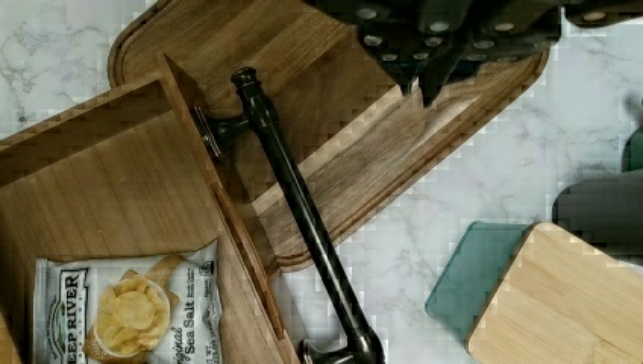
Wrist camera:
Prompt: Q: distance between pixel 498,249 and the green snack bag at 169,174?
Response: This photo doesn't show any green snack bag.

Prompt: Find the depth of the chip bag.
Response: 42.0 centimetres

